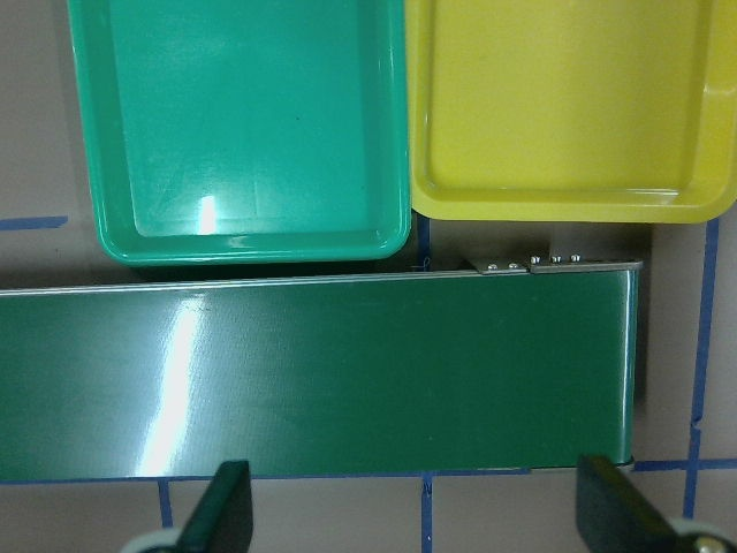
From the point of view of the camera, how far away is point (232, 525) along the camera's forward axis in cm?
12.7

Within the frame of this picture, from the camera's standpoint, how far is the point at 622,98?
419 millimetres

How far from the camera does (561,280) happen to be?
38.0 centimetres

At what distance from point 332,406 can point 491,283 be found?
0.487 feet

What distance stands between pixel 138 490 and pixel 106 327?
19.0cm

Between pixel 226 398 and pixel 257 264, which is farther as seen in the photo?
pixel 257 264

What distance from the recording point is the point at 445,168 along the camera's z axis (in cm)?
43.4

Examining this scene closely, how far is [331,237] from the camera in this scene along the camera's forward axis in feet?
1.425

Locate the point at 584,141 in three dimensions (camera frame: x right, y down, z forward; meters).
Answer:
(0.170, -0.108, 0.427)

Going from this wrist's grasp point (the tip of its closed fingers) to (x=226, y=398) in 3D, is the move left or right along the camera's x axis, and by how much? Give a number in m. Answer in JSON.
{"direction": "left", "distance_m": 0.121}

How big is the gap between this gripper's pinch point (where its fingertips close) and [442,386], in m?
0.242

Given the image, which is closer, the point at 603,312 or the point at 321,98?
the point at 603,312

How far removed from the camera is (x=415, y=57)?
0.393 meters

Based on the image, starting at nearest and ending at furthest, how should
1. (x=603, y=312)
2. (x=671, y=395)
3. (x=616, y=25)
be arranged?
(x=603, y=312)
(x=616, y=25)
(x=671, y=395)

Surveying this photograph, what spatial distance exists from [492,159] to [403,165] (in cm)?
7.8

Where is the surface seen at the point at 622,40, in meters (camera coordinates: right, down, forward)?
(0.194, -0.182, 0.411)

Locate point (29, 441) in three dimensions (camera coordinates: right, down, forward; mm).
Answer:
(-267, 129, 417)

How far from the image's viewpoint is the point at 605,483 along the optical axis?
0.420ft

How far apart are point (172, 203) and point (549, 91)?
31.7 centimetres

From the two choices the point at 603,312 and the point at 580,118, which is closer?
the point at 603,312

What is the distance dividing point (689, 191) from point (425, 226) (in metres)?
0.209

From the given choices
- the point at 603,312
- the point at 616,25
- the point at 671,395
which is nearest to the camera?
the point at 603,312

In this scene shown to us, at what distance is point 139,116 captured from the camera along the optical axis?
0.430 metres

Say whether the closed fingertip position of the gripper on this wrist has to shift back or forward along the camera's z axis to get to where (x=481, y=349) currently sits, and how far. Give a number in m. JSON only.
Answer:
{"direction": "forward", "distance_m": 0.231}

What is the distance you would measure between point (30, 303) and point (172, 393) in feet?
0.402

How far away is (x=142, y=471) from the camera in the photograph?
16.48 inches

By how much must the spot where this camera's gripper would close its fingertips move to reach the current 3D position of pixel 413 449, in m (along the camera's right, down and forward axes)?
(0.021, 0.074, 0.246)
